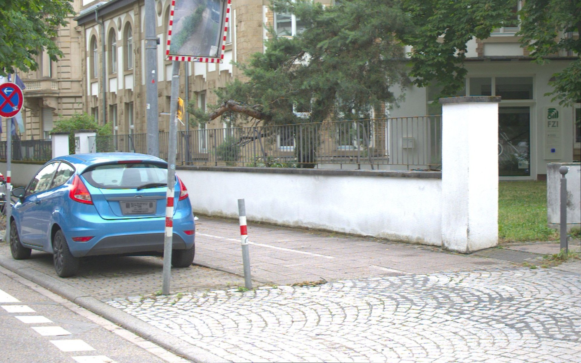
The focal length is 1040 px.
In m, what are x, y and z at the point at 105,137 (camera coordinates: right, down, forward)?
(-5.17, -1.12, 29.24)

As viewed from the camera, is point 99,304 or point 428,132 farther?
point 428,132

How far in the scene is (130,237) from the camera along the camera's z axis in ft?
39.4

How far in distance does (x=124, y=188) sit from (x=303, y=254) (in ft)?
9.01

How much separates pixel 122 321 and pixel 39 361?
6.13 feet

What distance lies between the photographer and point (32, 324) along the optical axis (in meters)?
9.12

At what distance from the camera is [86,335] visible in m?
8.80

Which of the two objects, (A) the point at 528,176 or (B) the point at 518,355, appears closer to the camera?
(B) the point at 518,355

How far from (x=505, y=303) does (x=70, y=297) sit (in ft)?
15.1

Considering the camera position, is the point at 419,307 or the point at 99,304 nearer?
the point at 419,307

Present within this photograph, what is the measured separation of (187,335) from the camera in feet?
28.4

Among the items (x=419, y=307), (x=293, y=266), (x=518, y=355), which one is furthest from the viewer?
(x=293, y=266)

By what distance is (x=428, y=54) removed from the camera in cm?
2915

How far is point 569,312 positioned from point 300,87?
61.1ft

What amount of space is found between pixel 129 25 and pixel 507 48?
19.3m

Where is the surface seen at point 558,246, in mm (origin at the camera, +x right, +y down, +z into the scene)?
(3437, 869, 13221)

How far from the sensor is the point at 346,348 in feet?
26.6

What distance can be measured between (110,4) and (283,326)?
41611 mm

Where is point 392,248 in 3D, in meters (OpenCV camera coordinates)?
(1.39, 0.94, 13.89)

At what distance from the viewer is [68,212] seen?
12301mm

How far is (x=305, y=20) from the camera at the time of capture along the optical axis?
34.2 meters

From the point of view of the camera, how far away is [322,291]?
34.5ft

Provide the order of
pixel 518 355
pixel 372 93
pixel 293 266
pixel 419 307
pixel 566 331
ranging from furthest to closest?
pixel 372 93 > pixel 293 266 > pixel 419 307 > pixel 566 331 > pixel 518 355
